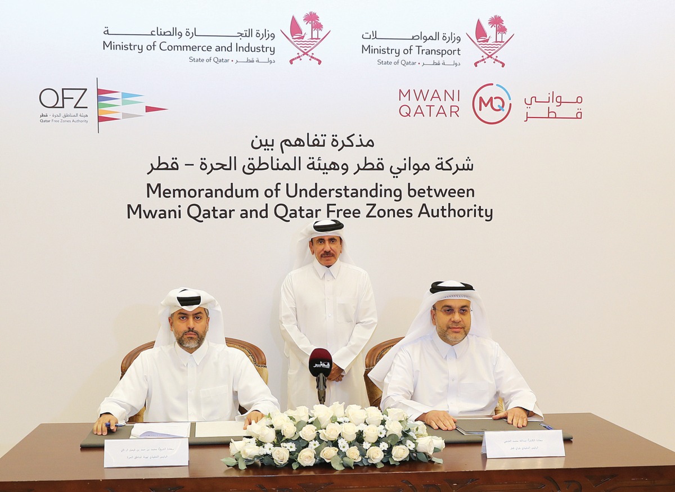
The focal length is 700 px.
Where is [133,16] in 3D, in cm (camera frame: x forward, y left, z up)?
(497, 145, 163)

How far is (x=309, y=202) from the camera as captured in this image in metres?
5.12

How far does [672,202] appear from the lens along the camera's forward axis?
210 inches

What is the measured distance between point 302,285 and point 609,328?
238cm

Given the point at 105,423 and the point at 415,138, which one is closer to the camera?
the point at 105,423

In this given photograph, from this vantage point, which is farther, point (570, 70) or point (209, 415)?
point (570, 70)

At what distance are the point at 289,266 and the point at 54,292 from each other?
166 centimetres

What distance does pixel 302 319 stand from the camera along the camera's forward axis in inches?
188

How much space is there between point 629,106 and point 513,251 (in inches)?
55.6

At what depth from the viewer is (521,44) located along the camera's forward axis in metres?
5.24

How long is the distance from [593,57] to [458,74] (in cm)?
104

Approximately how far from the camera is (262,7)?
5074 mm

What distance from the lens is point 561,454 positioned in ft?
8.38

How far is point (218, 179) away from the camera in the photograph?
5051mm

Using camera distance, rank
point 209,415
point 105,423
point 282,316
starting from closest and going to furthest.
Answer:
point 105,423 < point 209,415 < point 282,316

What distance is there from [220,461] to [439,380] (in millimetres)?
1518

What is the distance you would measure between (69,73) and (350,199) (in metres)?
2.18

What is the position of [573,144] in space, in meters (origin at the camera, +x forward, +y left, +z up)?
(5.27, -1.77, 0.76)

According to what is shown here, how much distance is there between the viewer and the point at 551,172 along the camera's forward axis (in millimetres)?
5246

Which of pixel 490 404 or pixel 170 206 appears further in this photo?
pixel 170 206

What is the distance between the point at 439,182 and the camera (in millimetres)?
5195

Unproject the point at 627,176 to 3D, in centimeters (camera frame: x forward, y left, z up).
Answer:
(529, -219, 53)

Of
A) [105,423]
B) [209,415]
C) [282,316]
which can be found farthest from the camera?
[282,316]
